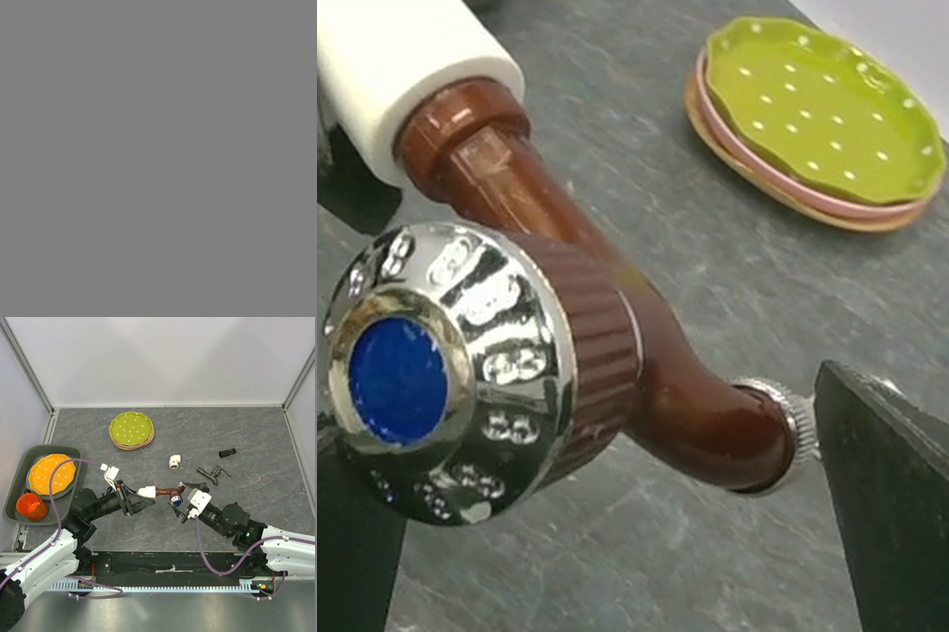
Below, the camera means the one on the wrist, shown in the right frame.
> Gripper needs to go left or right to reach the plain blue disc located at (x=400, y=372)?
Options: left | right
left
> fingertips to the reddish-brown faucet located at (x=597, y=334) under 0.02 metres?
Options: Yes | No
No
